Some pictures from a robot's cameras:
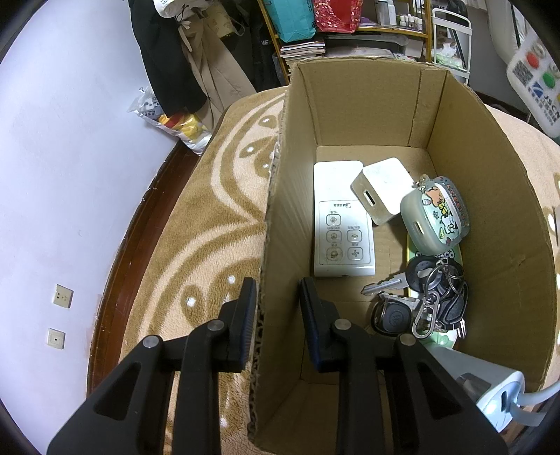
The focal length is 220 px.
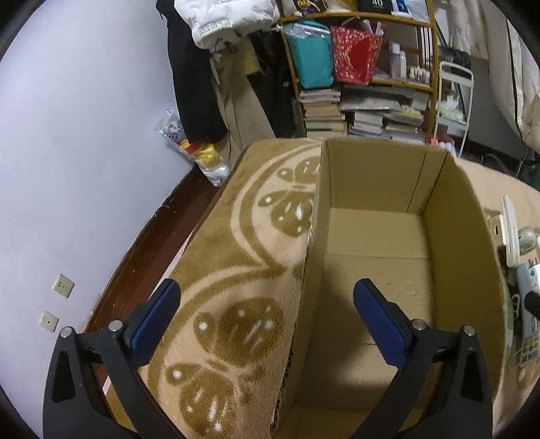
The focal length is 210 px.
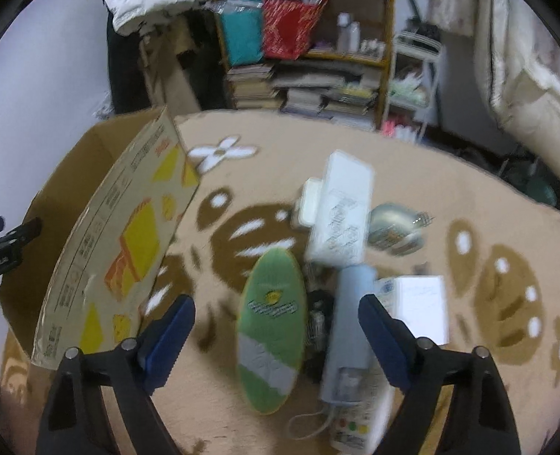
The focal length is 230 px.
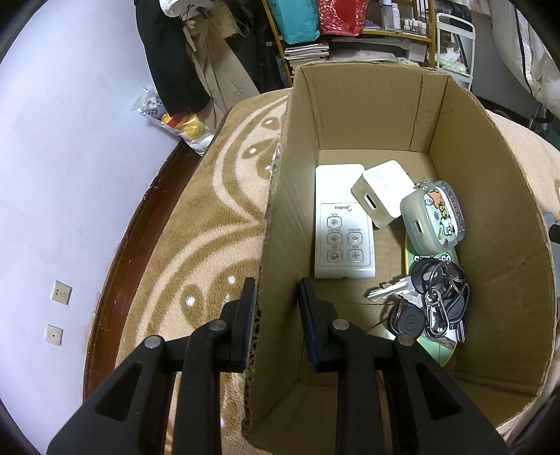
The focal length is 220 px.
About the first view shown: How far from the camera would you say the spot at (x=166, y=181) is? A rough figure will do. About 102 centimeters
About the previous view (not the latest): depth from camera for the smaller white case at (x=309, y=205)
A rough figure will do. About 21 centimeters
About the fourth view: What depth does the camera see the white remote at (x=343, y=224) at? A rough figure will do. About 17 centimeters
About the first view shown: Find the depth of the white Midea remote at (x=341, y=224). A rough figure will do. About 17 centimeters
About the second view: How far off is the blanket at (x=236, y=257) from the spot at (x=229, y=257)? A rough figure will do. About 1 centimeter
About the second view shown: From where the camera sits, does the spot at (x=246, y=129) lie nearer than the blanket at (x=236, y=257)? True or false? False
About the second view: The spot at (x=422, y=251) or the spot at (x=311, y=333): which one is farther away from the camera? The spot at (x=422, y=251)
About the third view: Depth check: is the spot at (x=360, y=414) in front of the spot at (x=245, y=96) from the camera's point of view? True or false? True
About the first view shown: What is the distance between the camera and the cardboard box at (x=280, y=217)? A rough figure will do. About 9 centimeters
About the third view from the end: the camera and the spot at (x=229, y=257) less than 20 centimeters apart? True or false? False
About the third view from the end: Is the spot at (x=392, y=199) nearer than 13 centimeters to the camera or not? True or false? False
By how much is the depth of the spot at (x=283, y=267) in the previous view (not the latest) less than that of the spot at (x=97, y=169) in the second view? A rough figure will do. 45 centimeters
